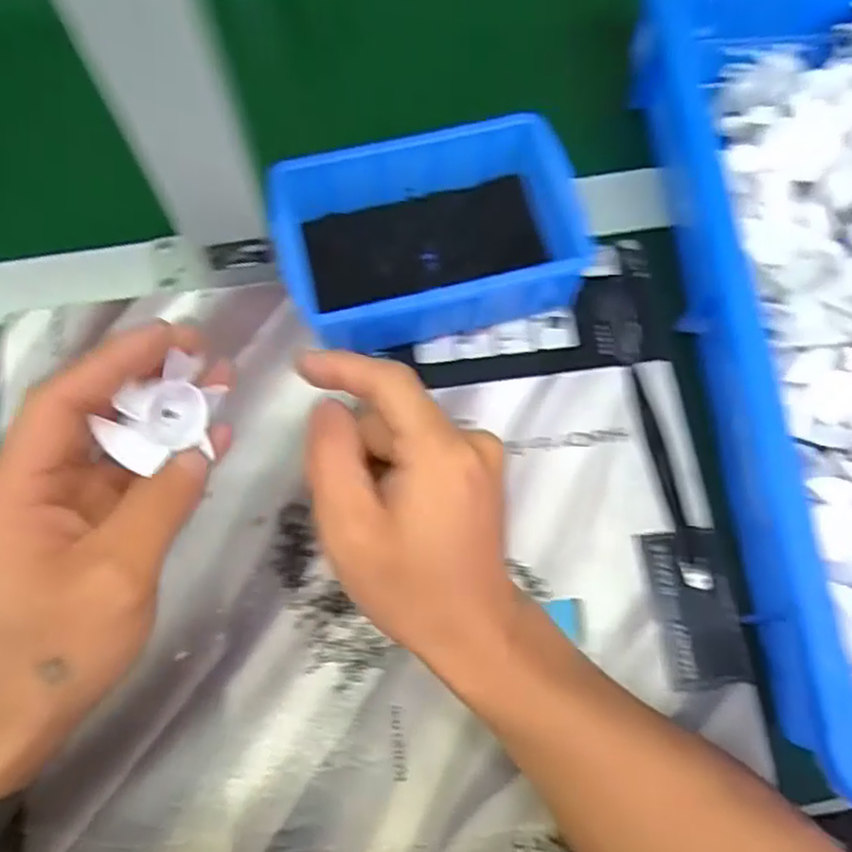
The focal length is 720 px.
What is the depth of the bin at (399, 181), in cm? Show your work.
Edge pixels: (278, 269), (583, 207)
True size ≈ 16.2 cm
Size in the image = √((583 - 278)² + (269 - 207)²) = 311 px
Distance from the camera = focal length × true size / size in the image = 720 × 16.2 / 311 = 37.5 cm
